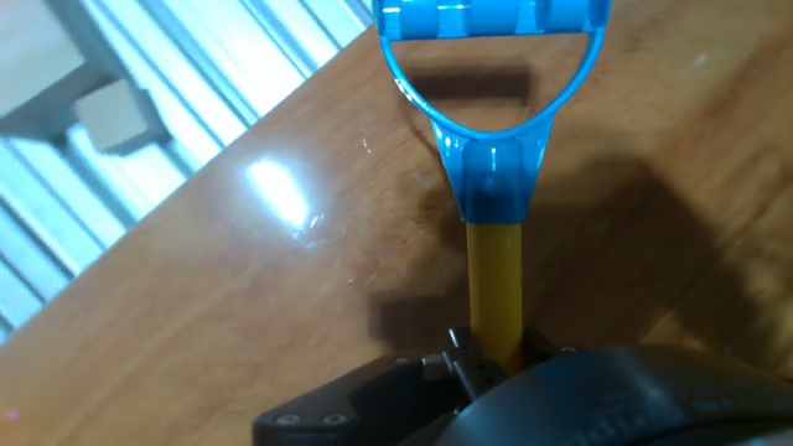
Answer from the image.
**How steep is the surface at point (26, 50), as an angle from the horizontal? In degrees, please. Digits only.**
4

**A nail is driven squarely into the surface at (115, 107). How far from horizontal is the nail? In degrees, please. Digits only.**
86

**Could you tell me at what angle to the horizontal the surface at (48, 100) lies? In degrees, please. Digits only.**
87

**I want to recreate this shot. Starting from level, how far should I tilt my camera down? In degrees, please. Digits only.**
85

